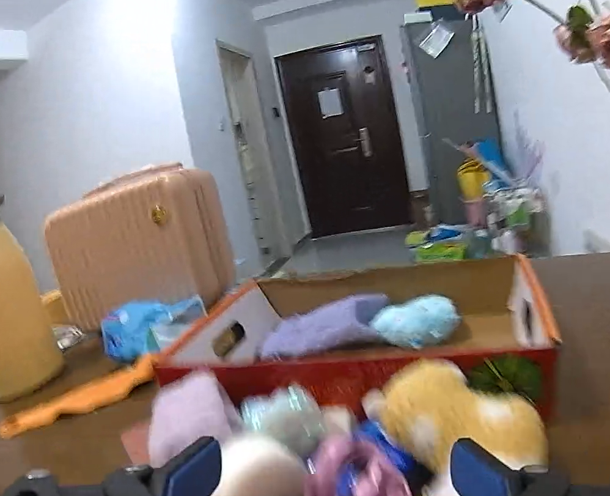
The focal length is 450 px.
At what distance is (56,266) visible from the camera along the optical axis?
28.31 inches

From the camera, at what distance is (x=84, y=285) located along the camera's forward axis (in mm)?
716

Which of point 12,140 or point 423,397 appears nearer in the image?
point 423,397

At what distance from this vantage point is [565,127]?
1.495 metres

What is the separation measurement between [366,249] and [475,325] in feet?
12.150

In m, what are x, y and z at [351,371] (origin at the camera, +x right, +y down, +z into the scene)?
(0.032, 0.086, 0.310)

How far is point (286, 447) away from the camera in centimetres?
27.9

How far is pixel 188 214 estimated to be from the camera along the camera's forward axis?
0.667 m

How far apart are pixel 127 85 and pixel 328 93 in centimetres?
239.8

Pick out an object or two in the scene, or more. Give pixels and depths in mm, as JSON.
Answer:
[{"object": "yellow-white plush", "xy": [459, 411], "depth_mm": 229}, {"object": "purple pouch", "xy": [324, 322], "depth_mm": 483}, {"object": "orange cardboard box", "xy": [355, 371], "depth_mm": 309}, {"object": "light blue plush", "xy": [416, 319], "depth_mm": 438}]

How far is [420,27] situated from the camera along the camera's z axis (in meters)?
2.798

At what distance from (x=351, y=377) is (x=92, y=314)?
0.579 m

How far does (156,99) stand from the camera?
9.303 ft

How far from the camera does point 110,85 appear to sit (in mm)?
2885

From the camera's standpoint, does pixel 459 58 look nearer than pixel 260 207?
Yes

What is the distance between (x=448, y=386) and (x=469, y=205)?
104.34 inches

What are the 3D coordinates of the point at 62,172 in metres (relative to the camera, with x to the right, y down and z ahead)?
(-1.848, -0.656, 3.121)

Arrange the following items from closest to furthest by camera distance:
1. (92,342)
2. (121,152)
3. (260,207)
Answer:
(92,342) < (121,152) < (260,207)
